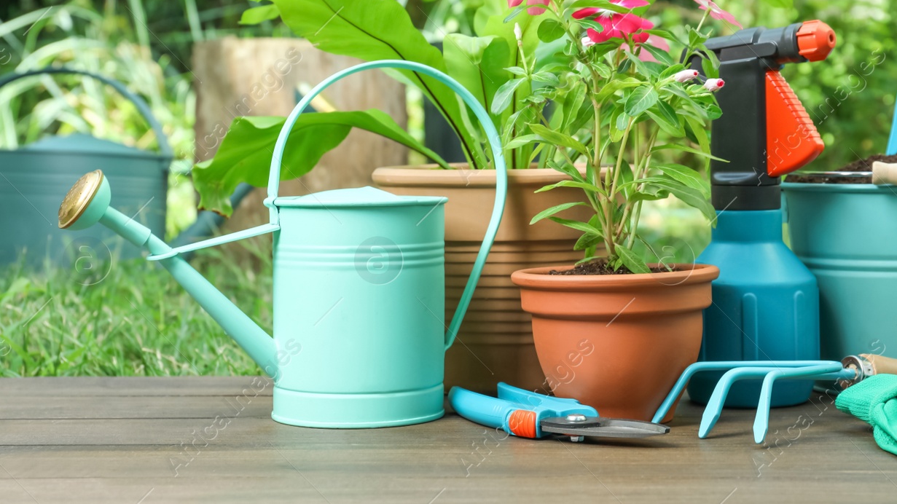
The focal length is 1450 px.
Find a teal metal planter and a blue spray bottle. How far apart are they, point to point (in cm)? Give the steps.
Teal metal planter: pixel (895, 266), depth ≈ 124.2 cm
Blue spray bottle: pixel (756, 213), depth ≈ 124.8 cm
Gap in the image plane ≈ 12.7 cm
Depth gap = 124.8 − 124.2 = 0.6 cm
Total distance = √(gap in the image plane² + depth gap²) = √(12.7² + 0.6²) = 12.7 cm
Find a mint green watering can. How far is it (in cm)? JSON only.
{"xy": [336, 288], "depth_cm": 114.5}
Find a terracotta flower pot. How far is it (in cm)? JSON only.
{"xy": [510, 253], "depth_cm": 123.5}
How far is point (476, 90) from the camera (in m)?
1.335
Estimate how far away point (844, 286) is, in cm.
126.2
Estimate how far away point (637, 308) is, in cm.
112.3
